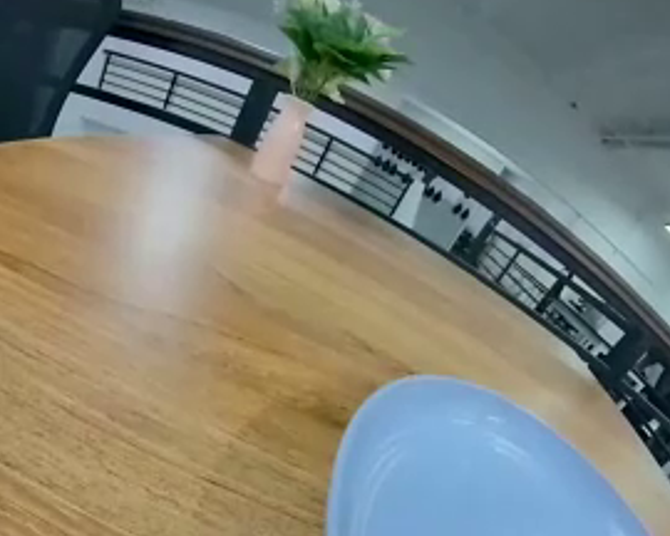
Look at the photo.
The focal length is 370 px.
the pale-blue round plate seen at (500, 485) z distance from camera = 15.6 centimetres
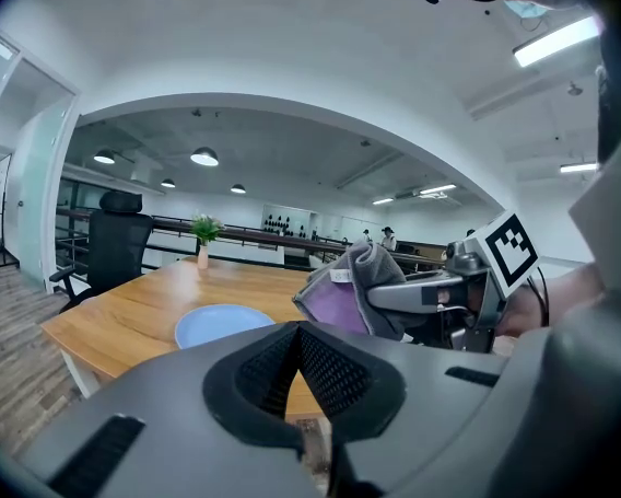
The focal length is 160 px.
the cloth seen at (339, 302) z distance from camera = 21.5 centimetres
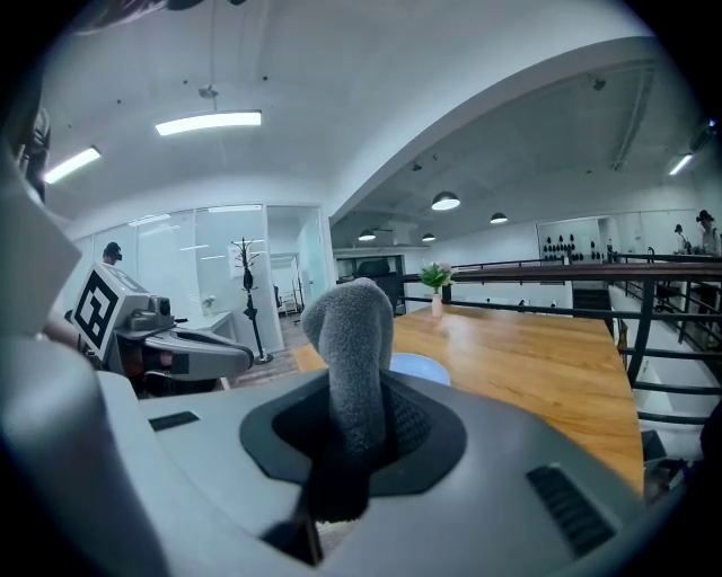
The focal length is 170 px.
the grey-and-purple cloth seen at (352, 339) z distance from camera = 8.9 centimetres
